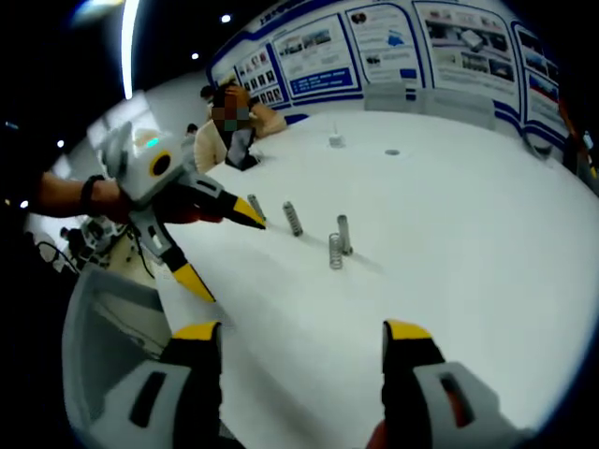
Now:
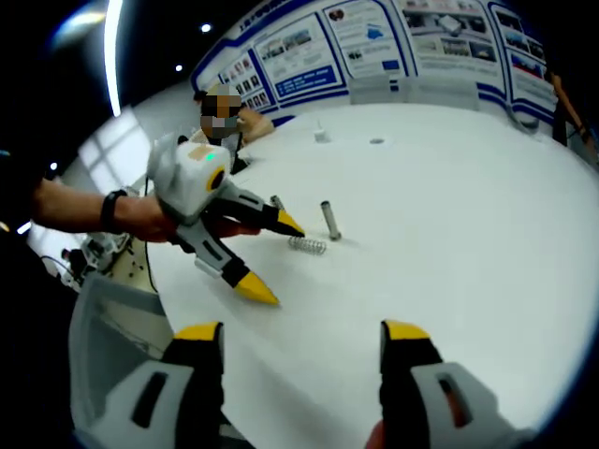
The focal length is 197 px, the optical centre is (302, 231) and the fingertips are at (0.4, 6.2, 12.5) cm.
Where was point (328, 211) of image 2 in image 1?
[344, 226]
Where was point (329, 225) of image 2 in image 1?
[343, 240]
